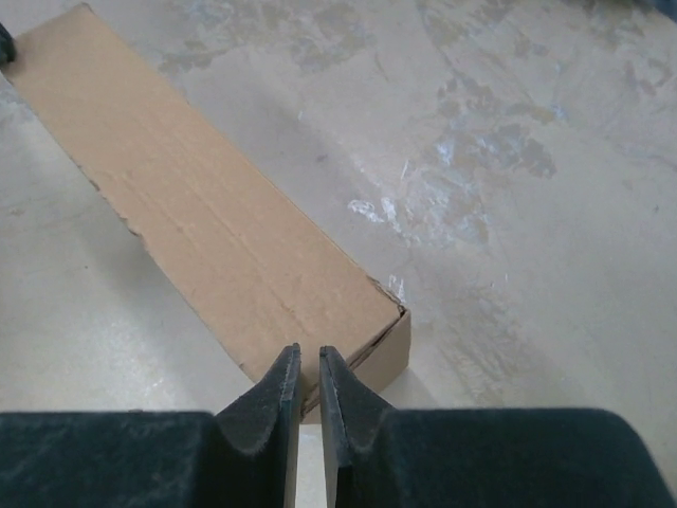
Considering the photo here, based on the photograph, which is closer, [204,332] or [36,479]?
[36,479]

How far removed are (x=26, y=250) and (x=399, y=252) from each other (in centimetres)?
34.6

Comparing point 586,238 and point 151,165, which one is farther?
point 586,238

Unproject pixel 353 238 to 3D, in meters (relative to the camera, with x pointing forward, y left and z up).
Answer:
(0.385, -0.012, 0.013)

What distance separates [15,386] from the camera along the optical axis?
1.222ft

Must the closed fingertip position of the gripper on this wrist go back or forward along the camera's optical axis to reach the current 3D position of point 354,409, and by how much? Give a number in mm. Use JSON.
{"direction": "back", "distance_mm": 59}

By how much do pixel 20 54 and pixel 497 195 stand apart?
0.342 m

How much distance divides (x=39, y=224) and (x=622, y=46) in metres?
0.563

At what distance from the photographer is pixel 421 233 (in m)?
0.380

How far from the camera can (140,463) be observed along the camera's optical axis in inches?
1.20

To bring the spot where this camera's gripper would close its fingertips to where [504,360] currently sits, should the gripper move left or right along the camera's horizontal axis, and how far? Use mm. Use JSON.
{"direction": "right", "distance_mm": 130}

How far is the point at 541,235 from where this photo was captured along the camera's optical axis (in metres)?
0.369

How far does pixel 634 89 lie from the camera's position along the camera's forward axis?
1.327 feet

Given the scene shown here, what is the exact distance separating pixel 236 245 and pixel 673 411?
318 mm

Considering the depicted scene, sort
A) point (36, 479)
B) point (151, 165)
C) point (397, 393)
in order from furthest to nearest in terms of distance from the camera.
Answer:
1. point (397, 393)
2. point (151, 165)
3. point (36, 479)

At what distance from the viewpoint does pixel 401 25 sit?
1.499 ft

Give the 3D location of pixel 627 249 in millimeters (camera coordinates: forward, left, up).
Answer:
(358, -220, 3)

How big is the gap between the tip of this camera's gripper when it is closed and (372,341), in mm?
33

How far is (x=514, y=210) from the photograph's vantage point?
1.242 feet

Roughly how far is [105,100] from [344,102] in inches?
9.84

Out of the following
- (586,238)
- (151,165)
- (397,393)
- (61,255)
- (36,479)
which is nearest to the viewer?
(36,479)

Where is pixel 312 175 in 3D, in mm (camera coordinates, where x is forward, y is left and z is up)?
(410, 24, 70)

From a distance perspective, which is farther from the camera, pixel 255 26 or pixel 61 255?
pixel 255 26

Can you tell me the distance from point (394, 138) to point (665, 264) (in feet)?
0.763

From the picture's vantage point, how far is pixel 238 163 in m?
0.205

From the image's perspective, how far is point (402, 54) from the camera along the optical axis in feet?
1.460

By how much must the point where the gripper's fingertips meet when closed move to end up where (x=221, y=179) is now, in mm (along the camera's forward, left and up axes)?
(54, 43, 61)
